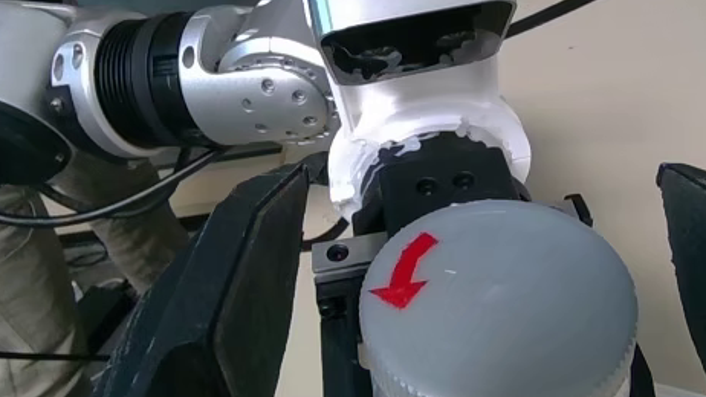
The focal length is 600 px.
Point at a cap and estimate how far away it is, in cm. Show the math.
Position in the image: (498, 304)
Edges: (359, 319), (636, 319)
Size in the image = 636 − 359 = 277 px
Actual size ≈ 4.6 cm
Depth = focal length × actual size ÷ size in the image = 600 × 4.6 ÷ 277 = 10.0 cm
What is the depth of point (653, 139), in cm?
39.7
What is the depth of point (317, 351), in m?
0.316
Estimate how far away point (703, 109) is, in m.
0.412
